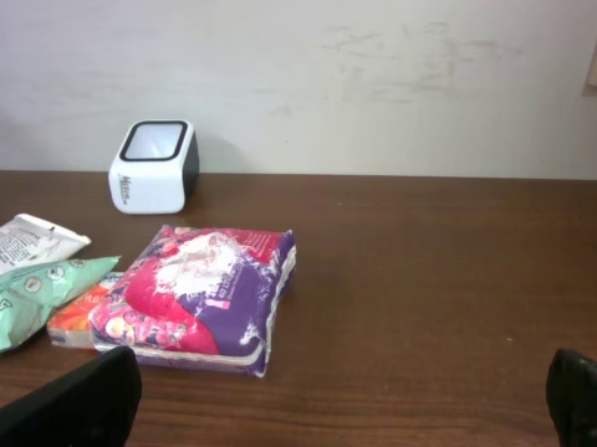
If I want to set a napkin beside the red-and-purple pack on the side away from the mint pouch, which side of the red-and-purple pack is that in the image, left or right?
Answer: right
If the mint pouch were nudged slightly to the left in the image, would the gap between it and the red-and-purple pack in the photo shrink?
Answer: no
